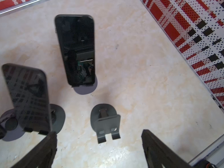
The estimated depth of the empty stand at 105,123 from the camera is 210 mm.
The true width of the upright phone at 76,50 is 70 mm.
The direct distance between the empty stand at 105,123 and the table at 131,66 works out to 212 mm.
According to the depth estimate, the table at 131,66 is 338 mm from the camera.
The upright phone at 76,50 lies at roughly 202 mm from the camera.
